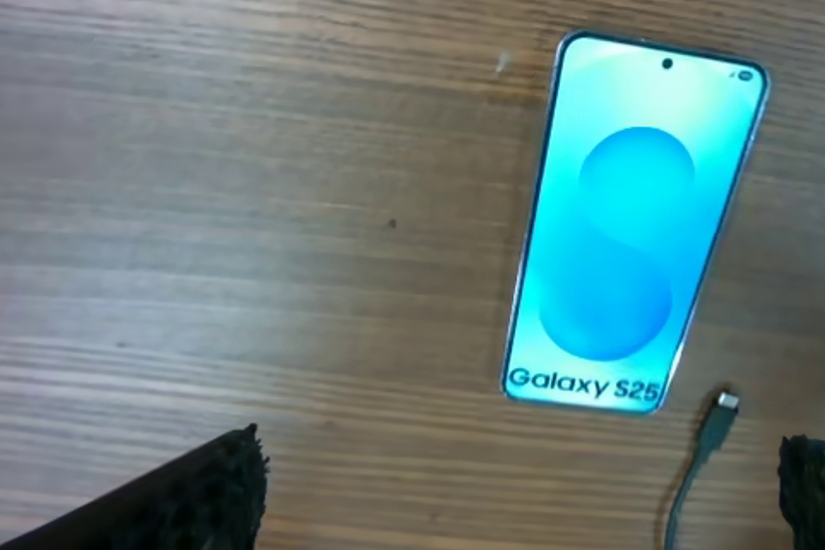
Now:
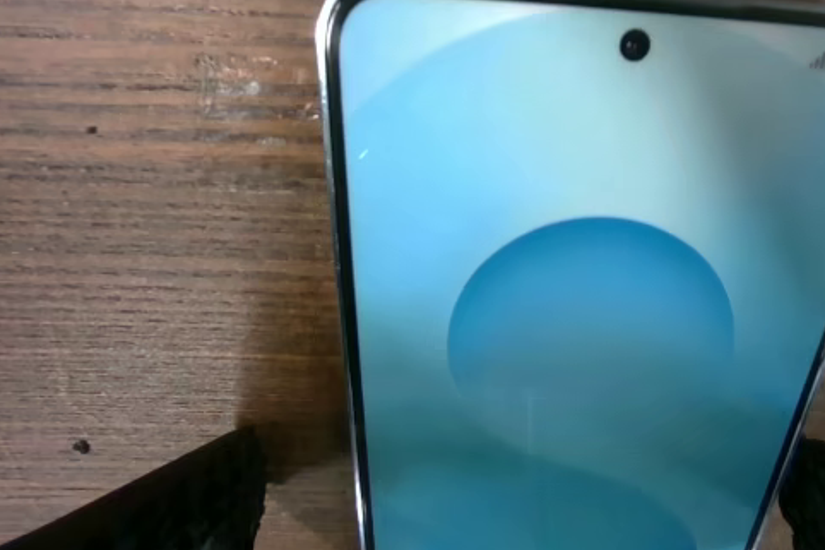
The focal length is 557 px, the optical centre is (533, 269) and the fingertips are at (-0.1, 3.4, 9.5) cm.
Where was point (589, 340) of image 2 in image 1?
[636, 181]
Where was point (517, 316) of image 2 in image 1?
[610, 165]
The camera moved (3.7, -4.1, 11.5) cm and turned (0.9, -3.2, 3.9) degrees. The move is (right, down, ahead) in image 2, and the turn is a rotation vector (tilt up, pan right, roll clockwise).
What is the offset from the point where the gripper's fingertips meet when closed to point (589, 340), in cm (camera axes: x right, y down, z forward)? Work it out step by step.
Match in image 1: (636, 181)
Lens distortion: small
With the camera's turn undone = (636, 181) rotated by (-0.9, 3.2, -3.9) degrees = (662, 181)
Parallax in y = 181 - 340 = -159 px
Pixels from centre = 181 - 269 = -88 px
Depth = (focal length × move down - pixels from centre × move ahead) / parallax = (557 × (-4.1) - (-88) × 11.5) / (-159) = (-2283.7 - (-1012)) / (-159) = -1271.7 / (-159) = 8.0 cm
Right of the camera = (x - centre x) × depth / focal length = (589 - 533) × 8.0 / 557 = 0.8 cm
Down from the camera = (y - centre y) × depth / focal length = (340 - 269) × 8.0 / 557 = 1.0 cm
Offset = (right, down, depth) - fingertips = (0.8, 1.0, 8.0) - (-0.1, 3.4, 9.5) = (0.9, -2.4, -1.5) cm
Between the fingers? no
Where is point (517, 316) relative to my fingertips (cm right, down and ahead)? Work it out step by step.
Match in image 1: (610, 165)
Lens distortion: small
With the camera's turn undone = (610, 165) rotated by (-0.9, 3.2, -3.9) degrees = (635, 167)
Parallax in y = 167 - 316 = -149 px
Pixels from centre = 167 - 269 = -102 px
Depth = (focal length × move down - pixels from centre × move ahead) / parallax = (557 × (-4.1) - (-102) × 11.5) / (-149) = (-2283.7 - (-1173)) / (-149) = -1110.7 / (-149) = 7.5 cm
Right of the camera = (x - centre x) × depth / focal length = (517 - 533) × 7.5 / 557 = -0.2 cm
Down from the camera = (y - centre y) × depth / focal length = (316 - 269) × 7.5 / 557 = 0.6 cm
Offset = (right, down, depth) - fingertips = (-0.2, 0.6, 7.5) - (-0.1, 3.4, 9.5) = (-0.1, -2.8, -2.0) cm
Between the fingers? no
